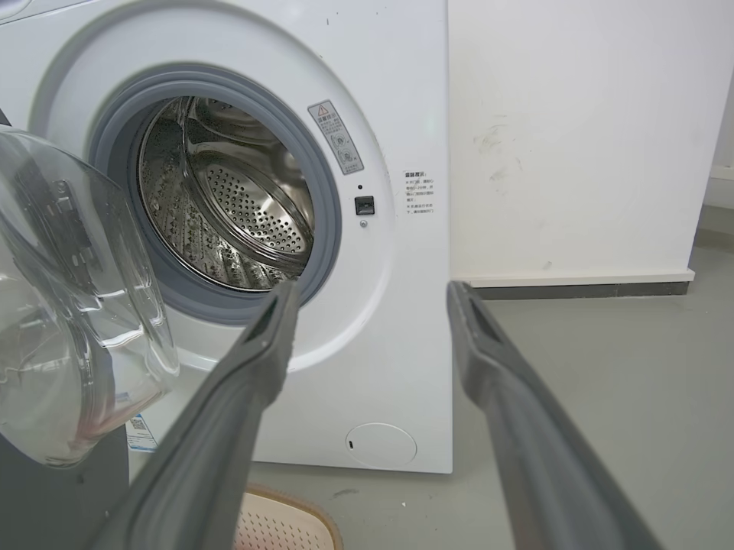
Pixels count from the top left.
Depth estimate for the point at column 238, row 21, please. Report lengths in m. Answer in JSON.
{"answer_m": 0.377}
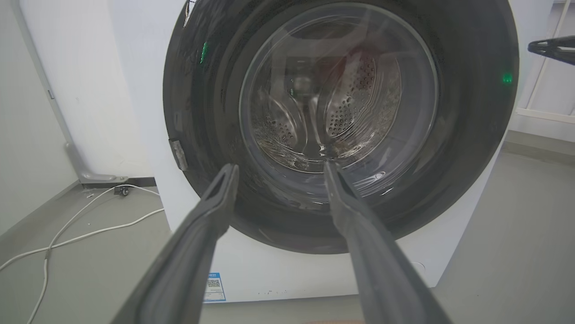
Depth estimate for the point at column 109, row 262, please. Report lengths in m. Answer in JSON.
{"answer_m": 0.693}
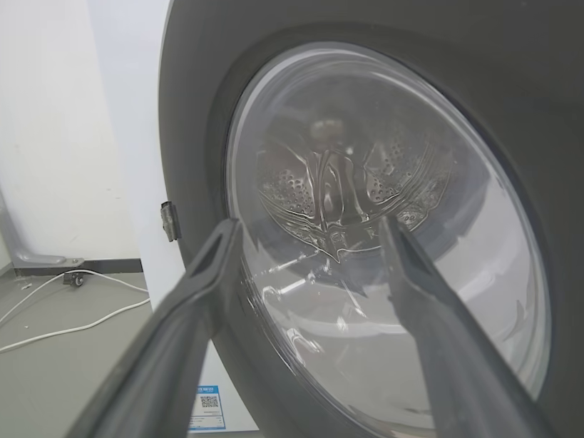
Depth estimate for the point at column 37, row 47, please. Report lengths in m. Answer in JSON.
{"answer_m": 0.927}
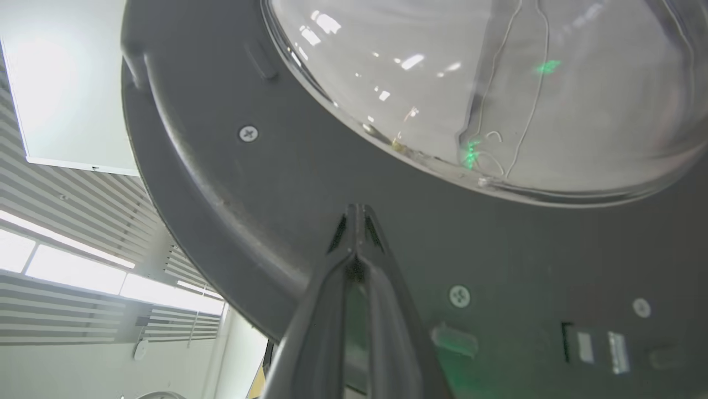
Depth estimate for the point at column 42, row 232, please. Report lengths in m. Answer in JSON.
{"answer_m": 1.152}
